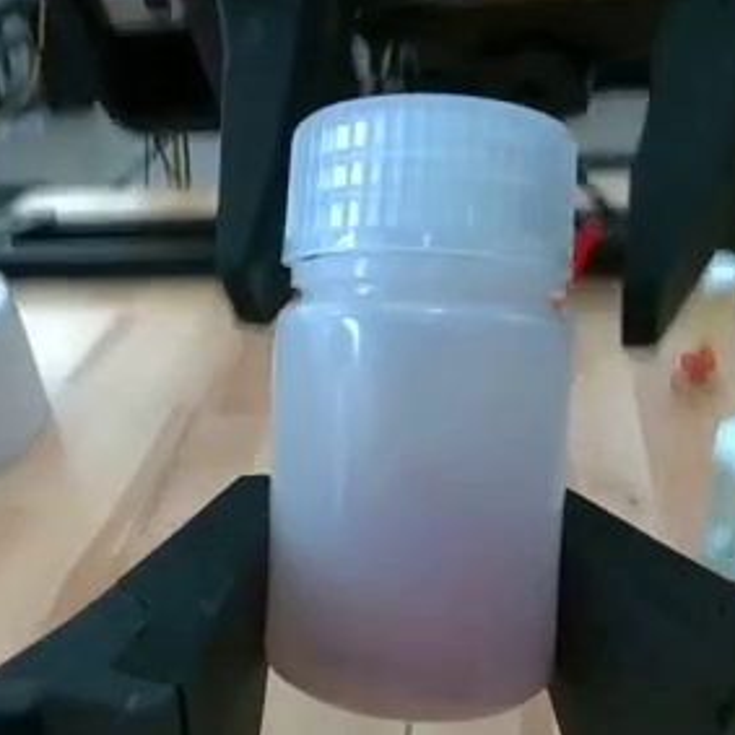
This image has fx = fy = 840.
Prompt: Can I get the width of the bottle located at (424, 333) in cm?
Response: 3.0 cm

